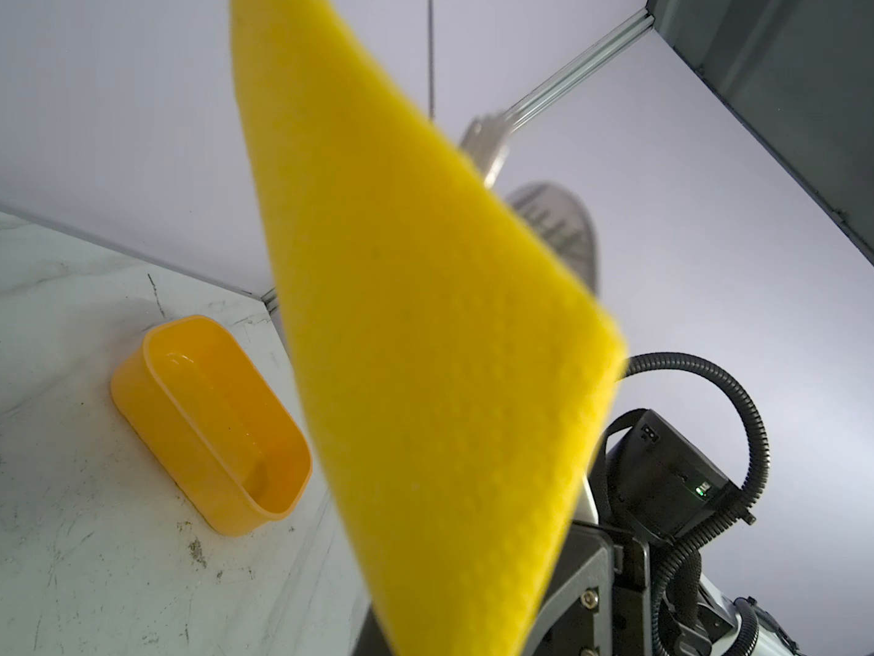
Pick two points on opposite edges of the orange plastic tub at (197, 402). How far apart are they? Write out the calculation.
Actual size ≈ 15.9 cm
Opposite edges: (162, 465), (267, 385)
Size in the image = sqrt((267 - 162)^2 + (465 - 385)^2) = 132 px
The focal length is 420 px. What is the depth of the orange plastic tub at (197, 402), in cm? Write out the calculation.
Distance = focal length * actual size / size in the image = 420 * 15.9 / 132 = 50.6 cm
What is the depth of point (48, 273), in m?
0.446
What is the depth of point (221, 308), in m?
0.706
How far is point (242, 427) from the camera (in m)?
0.576
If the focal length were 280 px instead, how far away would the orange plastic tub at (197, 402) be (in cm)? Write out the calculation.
Distance = focal length * actual size / size in the image = 280 * 15.9 / 132 = 33.7 cm
